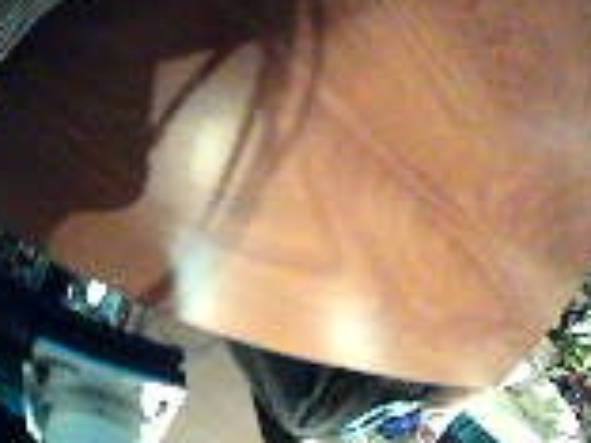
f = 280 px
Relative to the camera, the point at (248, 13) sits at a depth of 8.9 cm.
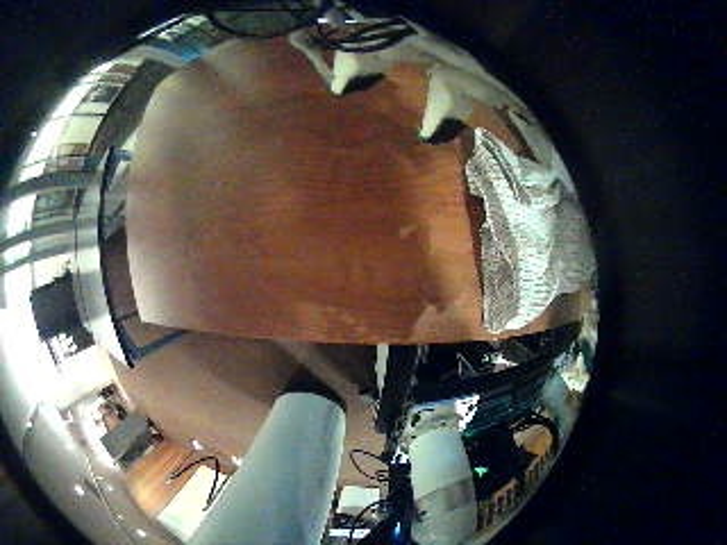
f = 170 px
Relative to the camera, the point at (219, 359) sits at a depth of 128.4 cm.
